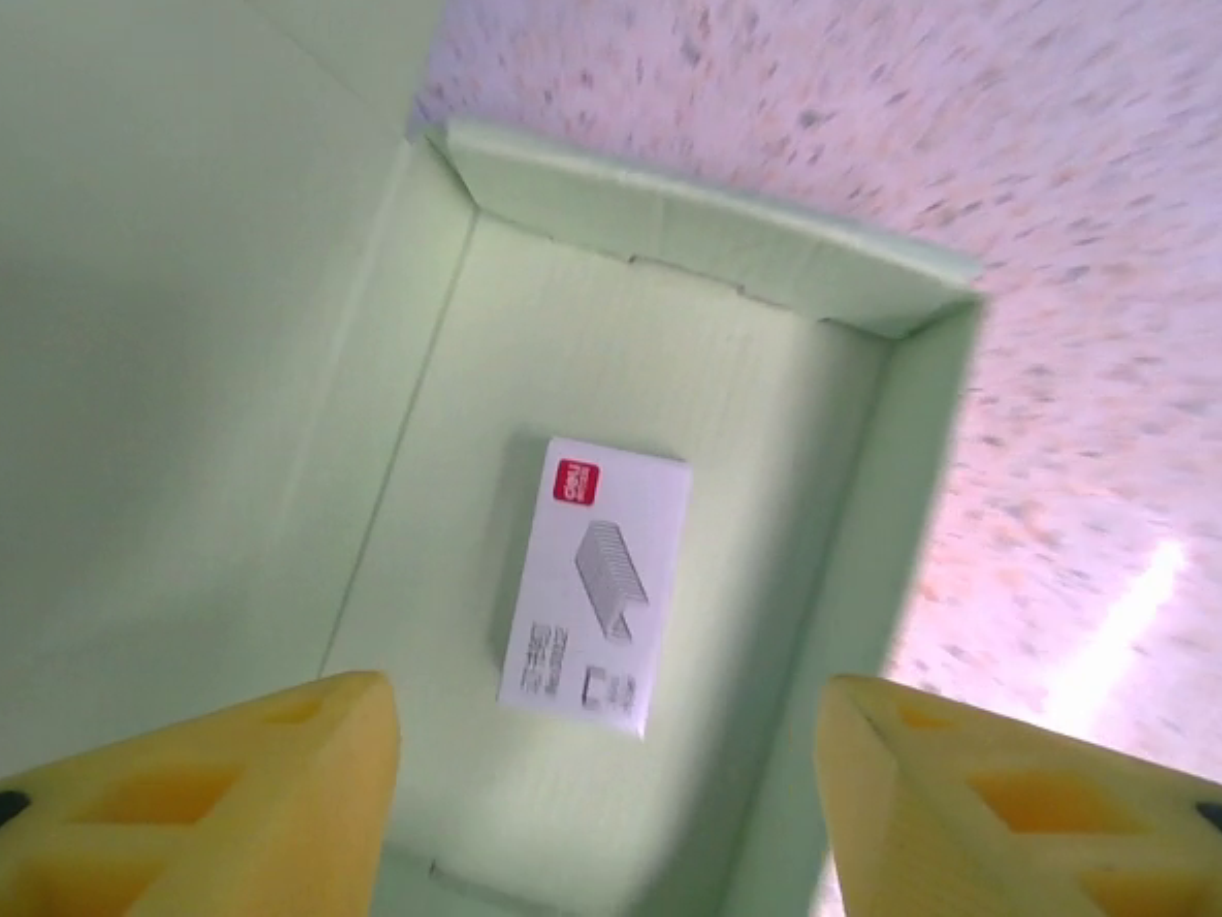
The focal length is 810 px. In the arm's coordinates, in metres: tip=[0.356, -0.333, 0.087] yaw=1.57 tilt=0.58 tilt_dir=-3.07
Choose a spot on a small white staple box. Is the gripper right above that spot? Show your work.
Small white staple box: at (609, 509)
Where the gripper would land: (623, 630)
Offset right in the image ~ -0.002 m
Offset up in the image ~ 0.024 m
Image right, in the arm's axes = (cos(yaw), sin(yaw)) = (cos(1.57), sin(1.57)) = (0.001, 1.000)
Image up, in the arm's axes = (-sin(yaw), cos(yaw)) = (-1.000, 0.001)
Move = offset right * image right + offset up * image up = -0.002 * (0.001, 1.000) + 0.024 * (-1.000, 0.001) = (-0.024, -0.002) m
Target = tip + move = (0.356, -0.333) + (-0.024, -0.002) = (0.332, -0.335) m
Distance to move = sqrt((-0.024)**2 + (-0.002)**2) = 0.024 m
Lined up (within 0.02 m)? 0.024 >= 0.02, so no
